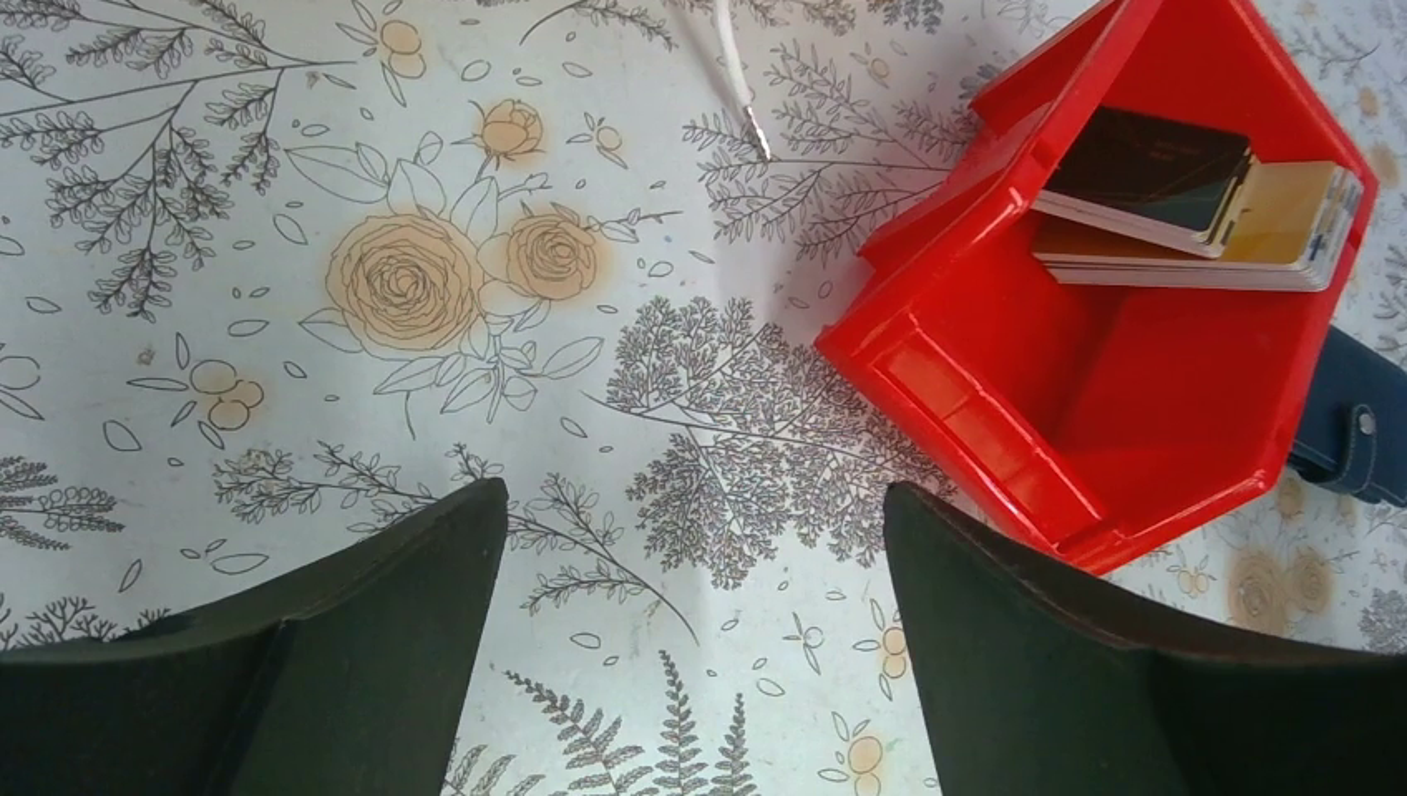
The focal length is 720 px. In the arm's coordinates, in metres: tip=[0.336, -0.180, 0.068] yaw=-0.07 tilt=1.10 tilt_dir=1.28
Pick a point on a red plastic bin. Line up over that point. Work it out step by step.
Red plastic bin: at (1100, 402)
Spot straight below the gripper: (613, 507)
Gap right in the picture ~ 0.180 m
Gap up in the picture ~ 0.042 m
Picture right, in the arm's axes = (cos(yaw), sin(yaw)) = (cos(-0.07), sin(-0.07)) = (0.998, -0.070)
Picture up, in the arm's axes = (-sin(yaw), cos(yaw)) = (0.070, 0.998)
Move = gap right * picture right + gap up * picture up = 0.180 * (0.998, -0.070) + 0.042 * (0.070, 0.998) = (0.183, 0.029) m
Goal = tip + move = (0.336, -0.180) + (0.183, 0.029) = (0.519, -0.151) m
Length of the move = sqrt(0.183**2 + 0.029**2) = 0.185 m
Already lined up (within 0.02 m)? 0.185 >= 0.02, so no
